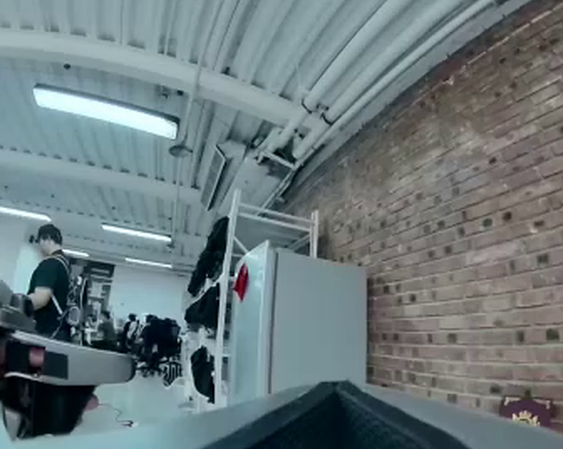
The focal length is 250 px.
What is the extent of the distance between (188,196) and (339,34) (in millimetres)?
2868

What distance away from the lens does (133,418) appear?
2256mm

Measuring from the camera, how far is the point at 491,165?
74.9 cm

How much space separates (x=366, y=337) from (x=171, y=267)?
4628mm

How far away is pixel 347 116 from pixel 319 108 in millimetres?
227

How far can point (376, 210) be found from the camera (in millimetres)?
1350

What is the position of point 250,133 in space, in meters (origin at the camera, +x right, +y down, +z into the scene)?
(-0.317, -0.895, 2.483)

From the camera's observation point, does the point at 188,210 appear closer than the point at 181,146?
No

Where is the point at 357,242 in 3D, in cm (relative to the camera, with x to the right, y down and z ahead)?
(44.8, 9.9, 143.5)

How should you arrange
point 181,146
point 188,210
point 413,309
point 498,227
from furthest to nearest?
point 188,210 > point 181,146 > point 413,309 > point 498,227

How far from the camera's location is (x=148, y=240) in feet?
15.137

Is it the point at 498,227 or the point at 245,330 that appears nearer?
the point at 498,227

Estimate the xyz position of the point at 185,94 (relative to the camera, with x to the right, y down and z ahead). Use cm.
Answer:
(-84.2, -110.7, 207.7)

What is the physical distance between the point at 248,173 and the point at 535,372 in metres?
2.523

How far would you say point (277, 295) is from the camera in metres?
0.978

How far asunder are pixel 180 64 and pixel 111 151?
179.2 cm

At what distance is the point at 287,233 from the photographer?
1882 mm

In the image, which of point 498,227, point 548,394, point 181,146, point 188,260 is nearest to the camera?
point 548,394

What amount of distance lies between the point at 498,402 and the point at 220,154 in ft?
8.545

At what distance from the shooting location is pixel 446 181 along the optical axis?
94.1 centimetres

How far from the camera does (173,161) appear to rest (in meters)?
3.050

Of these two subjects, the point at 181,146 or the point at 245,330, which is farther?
the point at 181,146

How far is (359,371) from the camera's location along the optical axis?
0.995 meters
